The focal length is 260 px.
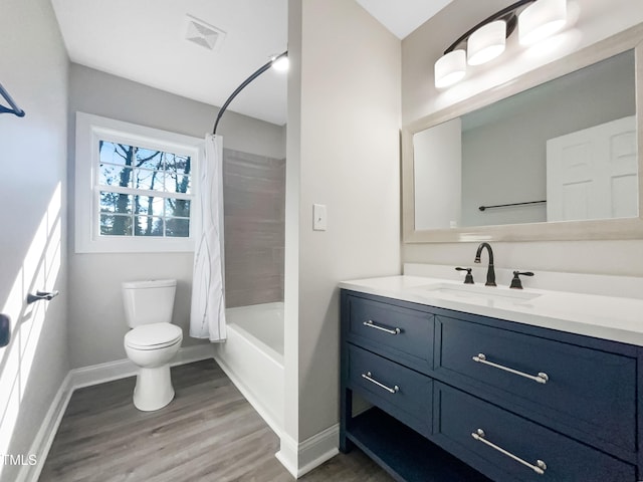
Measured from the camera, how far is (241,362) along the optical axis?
200 centimetres

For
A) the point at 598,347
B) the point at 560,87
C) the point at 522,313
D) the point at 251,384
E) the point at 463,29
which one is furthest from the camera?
the point at 251,384

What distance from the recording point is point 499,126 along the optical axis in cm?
136

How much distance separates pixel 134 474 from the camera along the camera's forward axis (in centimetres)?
125

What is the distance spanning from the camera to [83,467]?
1.29m

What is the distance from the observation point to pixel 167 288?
7.22 ft

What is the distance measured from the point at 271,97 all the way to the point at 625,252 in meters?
2.63

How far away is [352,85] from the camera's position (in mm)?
1480

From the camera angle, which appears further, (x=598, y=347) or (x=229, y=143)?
(x=229, y=143)

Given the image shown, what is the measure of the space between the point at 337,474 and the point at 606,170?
1767mm

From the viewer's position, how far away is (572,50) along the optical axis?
1118 millimetres

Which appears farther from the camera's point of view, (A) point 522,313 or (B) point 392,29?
(B) point 392,29

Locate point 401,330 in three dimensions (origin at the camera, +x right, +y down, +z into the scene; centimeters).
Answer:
(33, 37, 110)

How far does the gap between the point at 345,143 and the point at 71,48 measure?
2.10 meters

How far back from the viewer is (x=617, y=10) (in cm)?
102

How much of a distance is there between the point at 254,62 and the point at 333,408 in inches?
95.0

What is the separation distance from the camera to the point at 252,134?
2.90 m

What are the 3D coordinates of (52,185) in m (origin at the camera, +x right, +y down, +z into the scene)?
(-1.63, -0.34, 1.61)

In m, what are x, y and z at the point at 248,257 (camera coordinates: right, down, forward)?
(-0.79, 0.18, 2.86)

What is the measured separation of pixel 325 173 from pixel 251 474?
150 cm

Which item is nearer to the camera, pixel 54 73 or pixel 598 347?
pixel 598 347

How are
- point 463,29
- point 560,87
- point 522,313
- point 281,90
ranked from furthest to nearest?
1. point 281,90
2. point 463,29
3. point 560,87
4. point 522,313

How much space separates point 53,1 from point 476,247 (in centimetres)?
273
